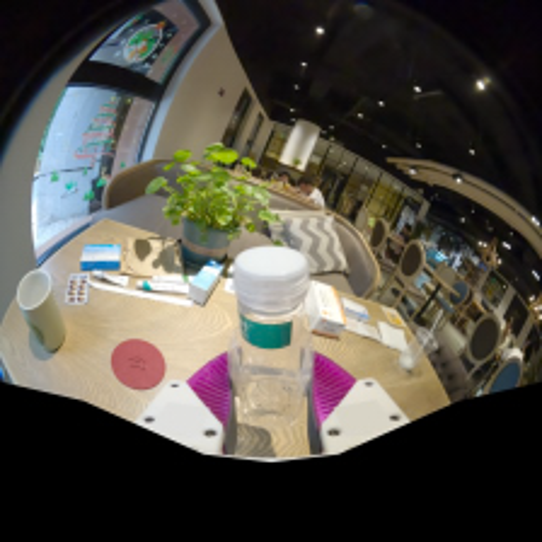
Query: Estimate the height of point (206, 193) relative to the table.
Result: 18.4 cm
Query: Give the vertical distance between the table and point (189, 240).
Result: 6.5 cm
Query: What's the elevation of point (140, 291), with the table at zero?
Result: 0.0 cm
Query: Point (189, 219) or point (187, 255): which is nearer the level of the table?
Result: point (187, 255)
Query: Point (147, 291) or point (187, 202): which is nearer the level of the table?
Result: point (147, 291)
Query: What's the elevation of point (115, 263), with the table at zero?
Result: 2.0 cm
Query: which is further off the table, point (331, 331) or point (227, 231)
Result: point (227, 231)
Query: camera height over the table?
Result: 29.6 cm
